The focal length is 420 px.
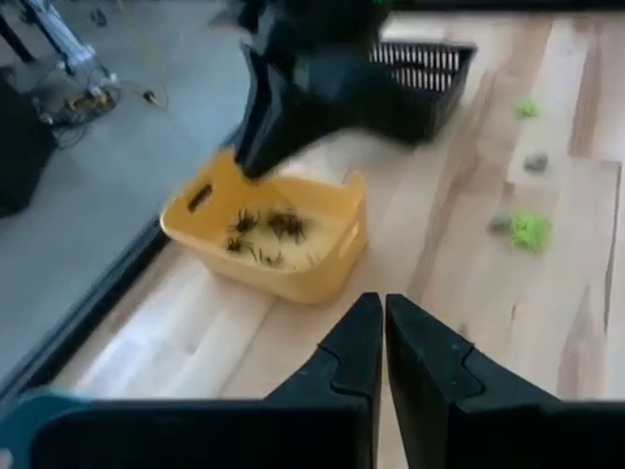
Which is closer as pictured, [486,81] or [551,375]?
[551,375]

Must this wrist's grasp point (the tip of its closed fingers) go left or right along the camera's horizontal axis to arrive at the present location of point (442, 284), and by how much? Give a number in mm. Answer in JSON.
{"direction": "right", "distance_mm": 77}

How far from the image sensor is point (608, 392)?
8.99 inches

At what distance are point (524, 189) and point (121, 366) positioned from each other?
35.1 cm

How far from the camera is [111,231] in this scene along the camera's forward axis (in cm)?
184.5

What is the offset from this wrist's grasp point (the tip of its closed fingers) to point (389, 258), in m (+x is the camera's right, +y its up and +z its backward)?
(0.043, 0.001, -0.223)

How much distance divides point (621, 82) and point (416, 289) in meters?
0.32

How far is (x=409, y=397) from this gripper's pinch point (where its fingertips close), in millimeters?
31

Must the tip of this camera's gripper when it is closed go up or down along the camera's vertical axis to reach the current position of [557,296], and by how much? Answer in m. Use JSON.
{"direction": "down", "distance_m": 0.022}

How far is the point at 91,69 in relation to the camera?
3.01 metres

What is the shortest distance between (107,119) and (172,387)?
261.0 centimetres

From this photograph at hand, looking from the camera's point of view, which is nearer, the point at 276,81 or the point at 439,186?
the point at 276,81

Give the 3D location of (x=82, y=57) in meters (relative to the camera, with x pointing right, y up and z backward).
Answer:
(-1.632, 1.259, -3.130)

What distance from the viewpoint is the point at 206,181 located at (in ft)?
1.23

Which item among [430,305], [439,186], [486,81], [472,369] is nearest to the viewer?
[472,369]

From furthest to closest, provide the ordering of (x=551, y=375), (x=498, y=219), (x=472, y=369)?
(x=498, y=219) > (x=551, y=375) > (x=472, y=369)

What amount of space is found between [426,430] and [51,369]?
351 millimetres

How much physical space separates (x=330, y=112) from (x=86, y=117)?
276.1 centimetres

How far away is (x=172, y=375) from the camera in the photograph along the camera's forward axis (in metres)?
0.31

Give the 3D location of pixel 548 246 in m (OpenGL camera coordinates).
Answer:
(0.176, -0.009, -0.301)

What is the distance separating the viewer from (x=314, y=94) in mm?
234

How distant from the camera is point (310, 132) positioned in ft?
0.85

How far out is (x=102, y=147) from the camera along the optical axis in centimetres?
234.0

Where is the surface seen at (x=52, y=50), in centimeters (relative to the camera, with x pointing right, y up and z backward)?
(-194.4, 138.5, -331.3)

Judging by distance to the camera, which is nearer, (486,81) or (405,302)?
(405,302)

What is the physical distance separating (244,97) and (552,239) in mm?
2223

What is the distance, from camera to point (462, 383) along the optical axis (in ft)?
0.20
